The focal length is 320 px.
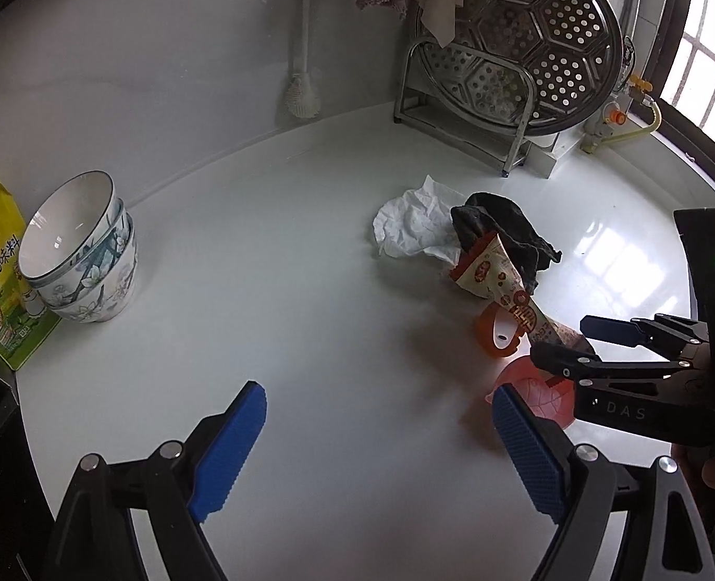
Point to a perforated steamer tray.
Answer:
[531, 40]

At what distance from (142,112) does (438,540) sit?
43.5cm

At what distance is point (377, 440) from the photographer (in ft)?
0.64

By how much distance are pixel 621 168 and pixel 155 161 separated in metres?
0.88

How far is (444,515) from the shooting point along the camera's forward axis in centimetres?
16.3

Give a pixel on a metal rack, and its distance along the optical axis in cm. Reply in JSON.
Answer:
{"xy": [463, 102], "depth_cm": 39.8}

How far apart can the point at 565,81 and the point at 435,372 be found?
395mm

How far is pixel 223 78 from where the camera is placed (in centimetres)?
26.9

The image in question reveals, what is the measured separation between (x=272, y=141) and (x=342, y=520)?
0.40 metres

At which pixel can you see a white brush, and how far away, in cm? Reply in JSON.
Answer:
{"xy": [302, 96], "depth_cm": 34.3}

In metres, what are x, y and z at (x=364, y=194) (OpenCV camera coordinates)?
(0.007, -0.110, 0.355)

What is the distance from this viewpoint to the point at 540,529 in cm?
15.0

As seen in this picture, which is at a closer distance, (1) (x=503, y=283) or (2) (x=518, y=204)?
(1) (x=503, y=283)

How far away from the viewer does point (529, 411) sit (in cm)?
8.6

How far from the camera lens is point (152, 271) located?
272 millimetres

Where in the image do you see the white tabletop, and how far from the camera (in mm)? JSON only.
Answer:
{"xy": [285, 284], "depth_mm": 271}

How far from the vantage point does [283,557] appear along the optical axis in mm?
143

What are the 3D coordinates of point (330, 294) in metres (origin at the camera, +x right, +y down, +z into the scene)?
(-0.023, 0.003, 0.267)

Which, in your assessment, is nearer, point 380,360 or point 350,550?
point 350,550

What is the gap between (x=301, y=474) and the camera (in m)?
0.18
